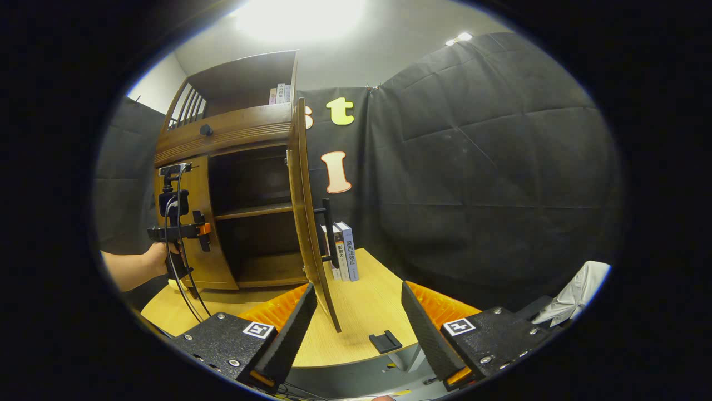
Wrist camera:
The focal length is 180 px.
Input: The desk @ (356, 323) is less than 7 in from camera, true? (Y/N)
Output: N.
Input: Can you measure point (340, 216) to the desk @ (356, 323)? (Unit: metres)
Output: That's roughly 0.873 m.
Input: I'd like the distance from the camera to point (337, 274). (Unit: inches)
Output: Maybe 27.6 in.
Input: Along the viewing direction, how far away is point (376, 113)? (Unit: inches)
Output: 43.3 in from the camera.
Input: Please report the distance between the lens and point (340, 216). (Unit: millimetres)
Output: About 1229 mm.
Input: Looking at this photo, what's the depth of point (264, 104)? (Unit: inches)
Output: Its depth is about 26.8 in.
